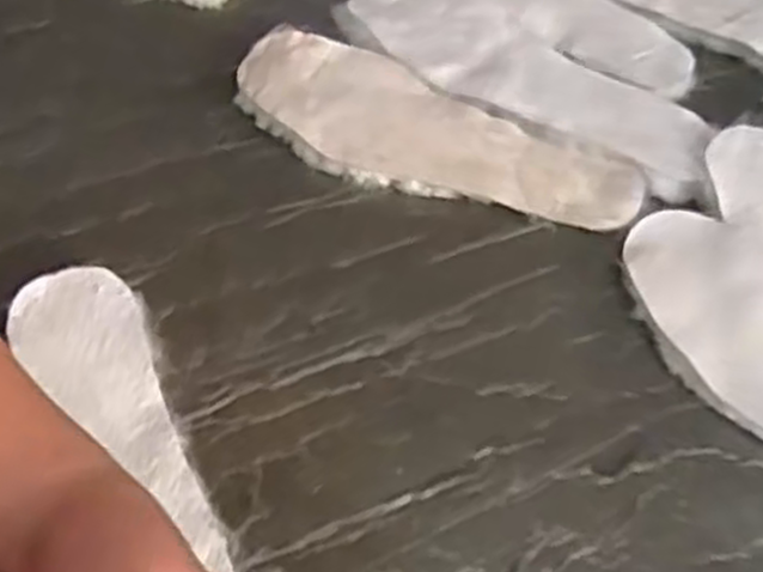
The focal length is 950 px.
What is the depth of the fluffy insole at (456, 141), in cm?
58.3
